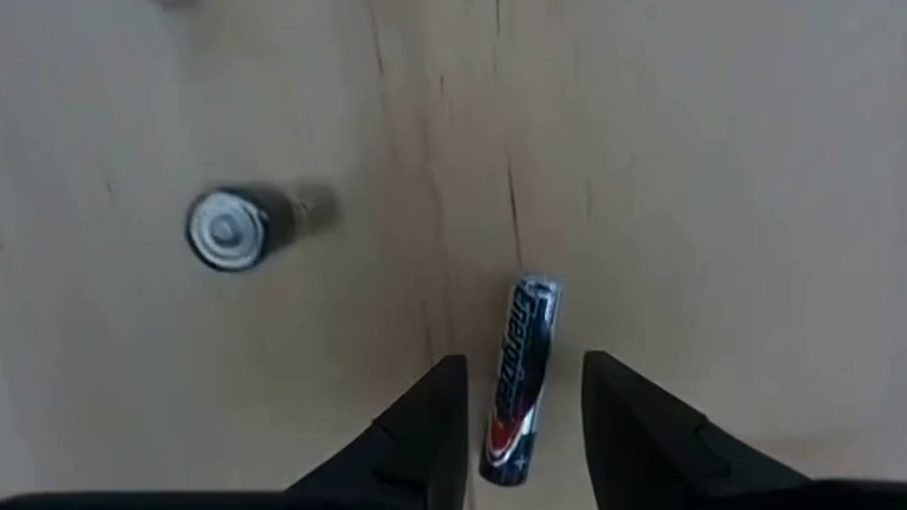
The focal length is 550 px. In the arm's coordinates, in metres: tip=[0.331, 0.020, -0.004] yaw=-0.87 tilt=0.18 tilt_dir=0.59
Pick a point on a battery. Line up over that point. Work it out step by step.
Battery: at (533, 297)
Going straight down, the gripper lands at: (514, 377)
Error right in the picture ≈ 0.003 m
Error up in the picture ≈ 0.017 m
Picture right, in the arm's axes = (cos(yaw), sin(yaw)) = (cos(-0.87), sin(-0.87)) = (0.645, -0.764)
Picture up, in the arm's axes = (-sin(yaw), cos(yaw)) = (0.764, 0.645)
Move = error right × picture right + error up × picture up = 0.003 × (0.645, -0.764) + 0.017 × (0.764, 0.645) = (0.015, 0.009) m
Target = tip + move = (0.331, 0.020) + (0.015, 0.009) = (0.346, 0.029) m
Distance to move = √(0.015² + 0.009²) = 0.017 m
Lined up before moving (within 0.02 m)? 0.017 < 0.02, so yes
